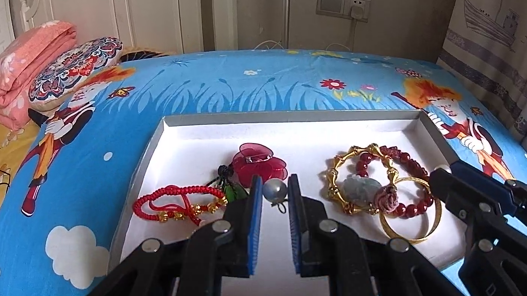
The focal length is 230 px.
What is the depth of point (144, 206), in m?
0.152
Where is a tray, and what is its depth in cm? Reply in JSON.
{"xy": [276, 119], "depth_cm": 22.5}
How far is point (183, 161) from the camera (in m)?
0.199
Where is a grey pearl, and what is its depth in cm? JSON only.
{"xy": [274, 191], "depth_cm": 11.4}
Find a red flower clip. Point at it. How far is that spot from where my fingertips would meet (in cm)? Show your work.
Where the fingertips would meet: at (274, 186), depth ~ 13.1 cm
Red flower clip: at (260, 163), depth ~ 18.2 cm
Forward = object depth - fingertip depth = 18.2 - 13.1 = 5.1 cm
Right of the fingertips ~ -1.1 cm
Down from the fingertips ~ -0.5 cm
Total distance = sqrt(forward**2 + right**2 + down**2) = sqrt(5.1**2 + (-1.1)**2 + (-0.5)**2) = 5.2 cm
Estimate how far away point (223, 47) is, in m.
0.730
